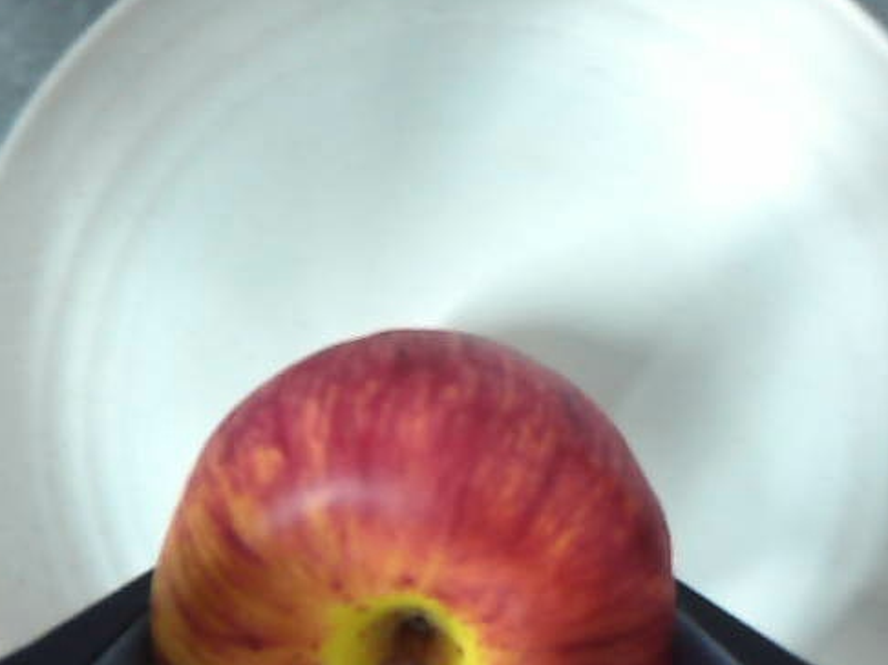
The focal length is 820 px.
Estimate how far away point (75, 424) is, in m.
0.188
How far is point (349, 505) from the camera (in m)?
0.088
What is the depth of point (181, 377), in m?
0.184
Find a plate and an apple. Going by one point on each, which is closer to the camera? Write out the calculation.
Plate: at (708, 200), depth ≈ 16.6 cm
Apple: at (415, 581), depth ≈ 8.9 cm
Comparison: 8.9 < 16.6
Closer to the camera: apple
